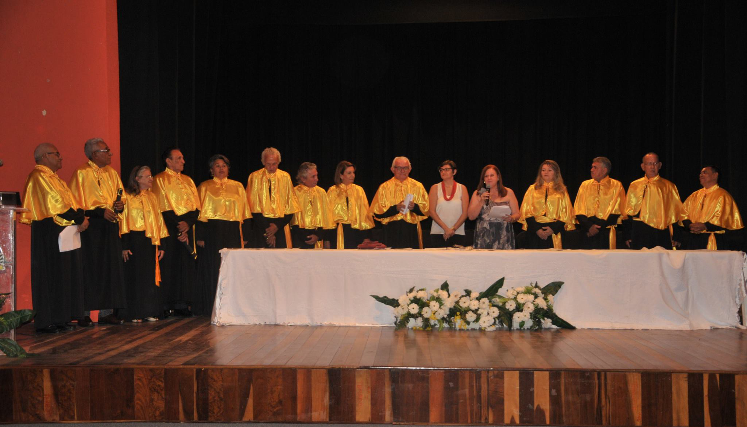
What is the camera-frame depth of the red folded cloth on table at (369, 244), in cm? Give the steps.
Edge pixels: (357, 246), (386, 246)
Actual size across the view ≈ 25.7 cm
Size in the image = 386 - 357 = 29 px
Focal length ≈ 610 px
Distance from the camera = focal length * actual size / size in the image = 610 * 25.7 / 29 = 540.6 cm
